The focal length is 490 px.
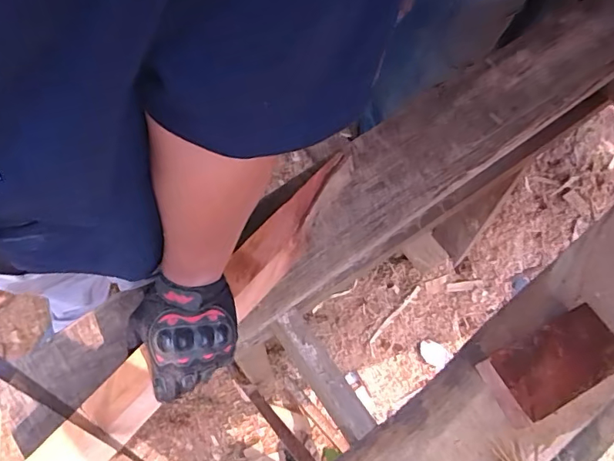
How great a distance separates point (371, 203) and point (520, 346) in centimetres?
27.5

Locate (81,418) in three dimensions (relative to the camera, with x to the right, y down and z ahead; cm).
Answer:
(-23.8, 19.8, 48.4)

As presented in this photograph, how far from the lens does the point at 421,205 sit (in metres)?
0.748

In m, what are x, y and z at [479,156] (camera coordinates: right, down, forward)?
(0.262, -0.108, 0.792)

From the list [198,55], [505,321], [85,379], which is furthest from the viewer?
[505,321]

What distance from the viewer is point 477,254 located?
144.6cm

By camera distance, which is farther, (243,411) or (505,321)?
(243,411)

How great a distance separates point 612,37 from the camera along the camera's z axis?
0.946 m

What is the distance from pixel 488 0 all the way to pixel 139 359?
3.318 feet

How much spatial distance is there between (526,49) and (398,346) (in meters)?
0.803

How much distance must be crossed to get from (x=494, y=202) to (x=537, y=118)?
0.380 meters

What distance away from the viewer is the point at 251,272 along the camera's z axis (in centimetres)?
57.6

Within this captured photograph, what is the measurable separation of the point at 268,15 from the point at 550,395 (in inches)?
21.31

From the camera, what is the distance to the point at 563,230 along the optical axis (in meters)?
1.471

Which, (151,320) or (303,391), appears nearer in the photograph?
(151,320)

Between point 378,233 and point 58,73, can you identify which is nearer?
point 58,73

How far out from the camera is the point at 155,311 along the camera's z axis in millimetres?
505

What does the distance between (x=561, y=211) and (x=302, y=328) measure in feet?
3.707

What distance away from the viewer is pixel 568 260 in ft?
2.315

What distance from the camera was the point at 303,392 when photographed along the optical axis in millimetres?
1212

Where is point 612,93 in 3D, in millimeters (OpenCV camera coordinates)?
(555, -242, 975)

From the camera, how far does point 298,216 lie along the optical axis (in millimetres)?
616

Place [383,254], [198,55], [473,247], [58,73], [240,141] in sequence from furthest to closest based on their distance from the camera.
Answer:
[473,247] → [383,254] → [240,141] → [198,55] → [58,73]
